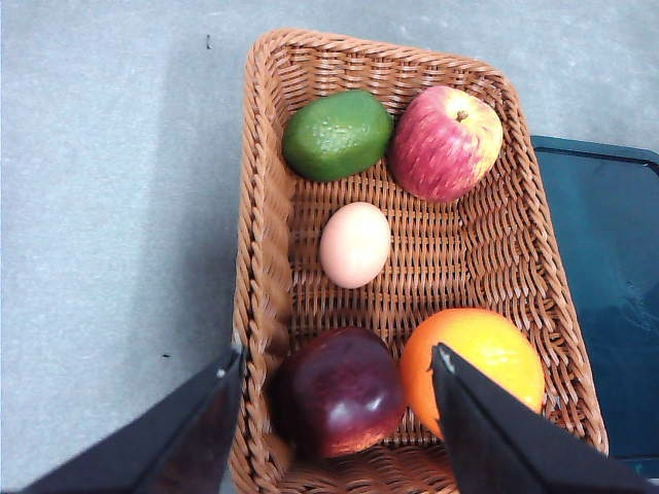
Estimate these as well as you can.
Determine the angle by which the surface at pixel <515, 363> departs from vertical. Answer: 87 degrees
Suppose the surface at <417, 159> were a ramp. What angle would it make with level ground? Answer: 80 degrees
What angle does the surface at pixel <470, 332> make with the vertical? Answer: 68 degrees
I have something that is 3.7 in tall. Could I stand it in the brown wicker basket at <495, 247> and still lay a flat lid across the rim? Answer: No
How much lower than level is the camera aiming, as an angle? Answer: 63 degrees
